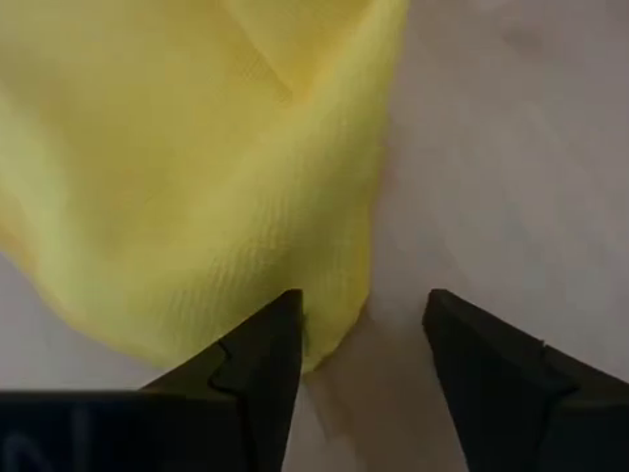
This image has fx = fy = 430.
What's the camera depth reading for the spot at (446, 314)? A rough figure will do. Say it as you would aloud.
Ninety-two millimetres.
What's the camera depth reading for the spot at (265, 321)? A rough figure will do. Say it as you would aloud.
Eighty-three millimetres.
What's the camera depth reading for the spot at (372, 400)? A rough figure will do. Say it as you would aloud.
One hundred three millimetres.
